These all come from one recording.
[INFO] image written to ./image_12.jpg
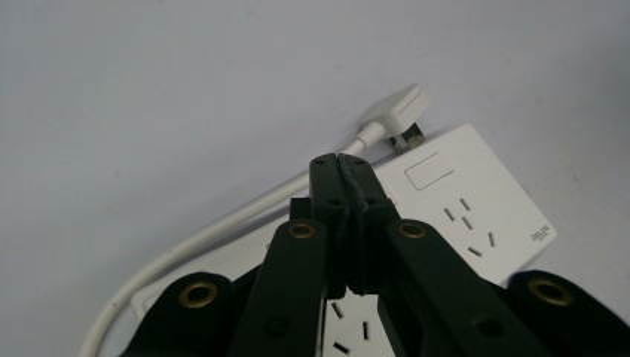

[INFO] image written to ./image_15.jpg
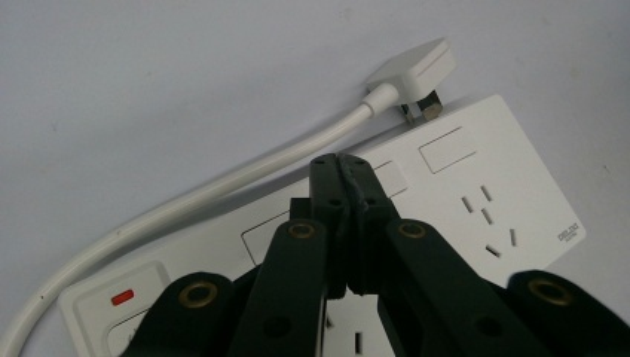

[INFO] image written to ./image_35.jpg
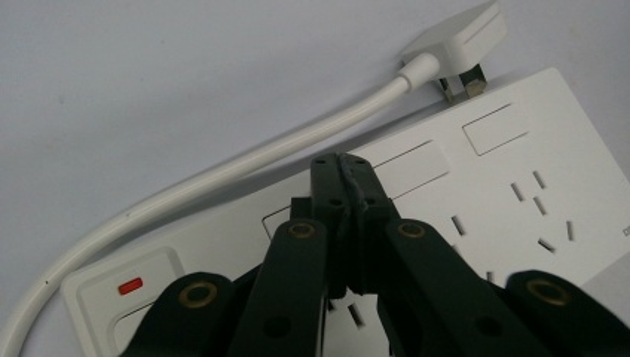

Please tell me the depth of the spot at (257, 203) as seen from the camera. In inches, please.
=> 4.3 in
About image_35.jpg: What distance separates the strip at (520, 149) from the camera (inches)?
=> 5.2 in
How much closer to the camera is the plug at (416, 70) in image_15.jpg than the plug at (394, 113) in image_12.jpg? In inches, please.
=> 1.5 in
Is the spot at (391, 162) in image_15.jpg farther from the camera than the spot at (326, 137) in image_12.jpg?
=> no
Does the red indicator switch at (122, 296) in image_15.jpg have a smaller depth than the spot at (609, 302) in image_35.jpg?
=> yes
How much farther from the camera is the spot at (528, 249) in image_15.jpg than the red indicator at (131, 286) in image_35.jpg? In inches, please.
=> 2.0 in
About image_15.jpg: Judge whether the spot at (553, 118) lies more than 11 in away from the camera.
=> no
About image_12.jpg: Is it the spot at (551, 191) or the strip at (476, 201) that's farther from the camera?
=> the spot at (551, 191)
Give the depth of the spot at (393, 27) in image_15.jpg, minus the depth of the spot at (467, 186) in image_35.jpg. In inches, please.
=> 2.8 in
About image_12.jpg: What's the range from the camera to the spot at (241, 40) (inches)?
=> 9.0 in
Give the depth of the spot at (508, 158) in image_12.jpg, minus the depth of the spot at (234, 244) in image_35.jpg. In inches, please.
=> 5.0 in
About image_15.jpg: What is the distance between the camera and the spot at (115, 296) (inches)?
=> 4.2 in
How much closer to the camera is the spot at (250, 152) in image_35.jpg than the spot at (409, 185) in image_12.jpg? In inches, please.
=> 1.7 in
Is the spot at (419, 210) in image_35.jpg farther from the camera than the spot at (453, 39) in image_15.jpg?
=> no
